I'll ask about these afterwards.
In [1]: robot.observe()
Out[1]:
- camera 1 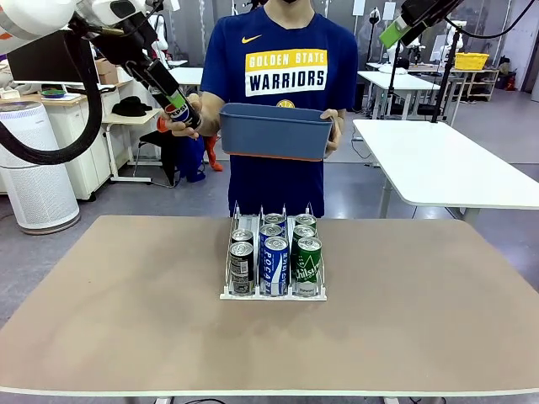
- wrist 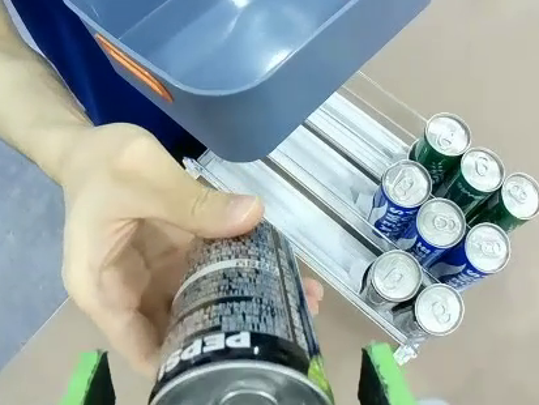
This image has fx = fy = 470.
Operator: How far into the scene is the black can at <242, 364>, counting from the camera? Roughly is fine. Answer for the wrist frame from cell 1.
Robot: 11 centimetres.
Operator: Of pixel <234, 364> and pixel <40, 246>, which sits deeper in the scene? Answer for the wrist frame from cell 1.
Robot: Pixel <40, 246>.
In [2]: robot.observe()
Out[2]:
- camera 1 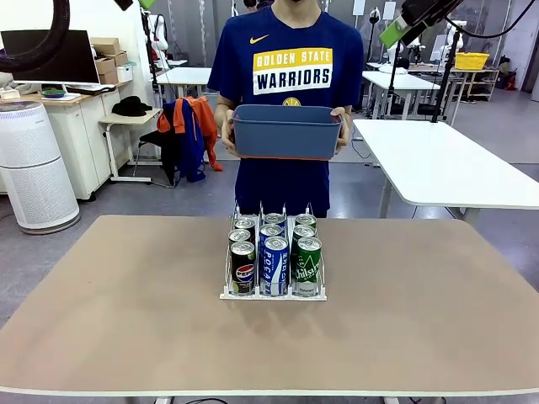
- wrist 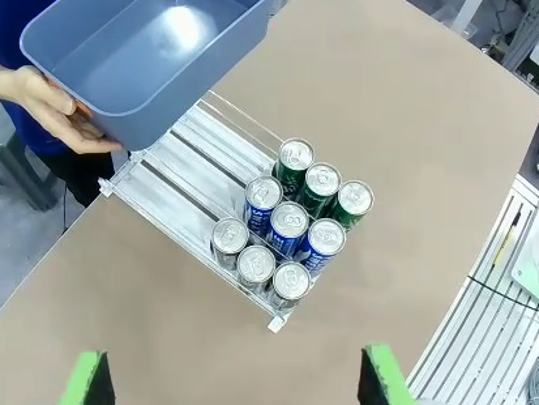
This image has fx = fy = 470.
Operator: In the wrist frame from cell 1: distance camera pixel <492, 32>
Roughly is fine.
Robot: 69 centimetres.
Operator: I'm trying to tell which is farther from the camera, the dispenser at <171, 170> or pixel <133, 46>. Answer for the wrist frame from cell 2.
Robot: The dispenser at <171, 170>.
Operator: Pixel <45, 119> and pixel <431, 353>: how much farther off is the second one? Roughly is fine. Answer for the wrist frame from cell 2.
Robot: 39 centimetres.
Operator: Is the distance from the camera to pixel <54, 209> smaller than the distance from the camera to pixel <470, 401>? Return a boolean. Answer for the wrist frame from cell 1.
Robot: False
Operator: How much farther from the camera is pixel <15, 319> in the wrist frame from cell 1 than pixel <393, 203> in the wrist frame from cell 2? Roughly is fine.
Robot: 66 centimetres.
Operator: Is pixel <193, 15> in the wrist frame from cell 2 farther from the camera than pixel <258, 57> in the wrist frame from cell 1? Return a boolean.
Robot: True
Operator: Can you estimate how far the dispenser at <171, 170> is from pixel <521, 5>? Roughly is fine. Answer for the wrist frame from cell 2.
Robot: 246 centimetres.
